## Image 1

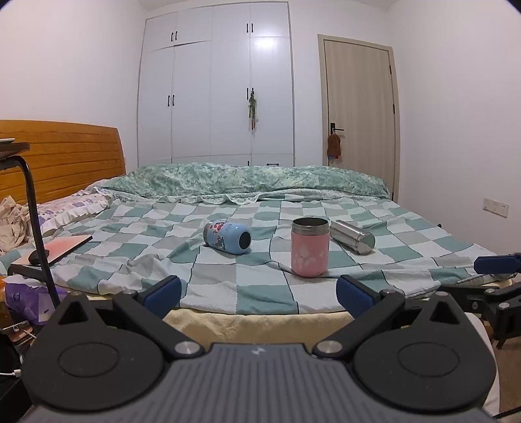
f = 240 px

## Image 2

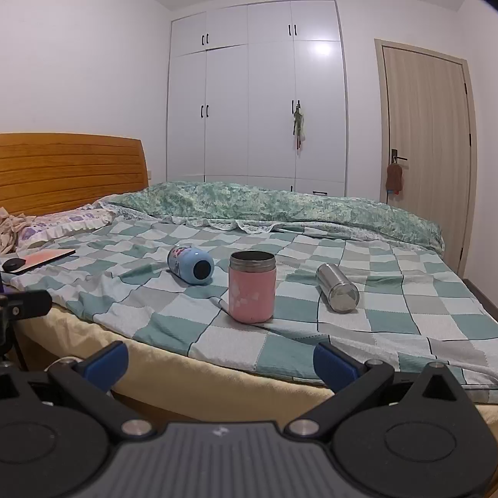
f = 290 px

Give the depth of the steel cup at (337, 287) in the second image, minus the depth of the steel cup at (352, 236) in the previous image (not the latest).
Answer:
-10 cm
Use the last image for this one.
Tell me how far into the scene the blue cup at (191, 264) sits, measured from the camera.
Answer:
64 cm
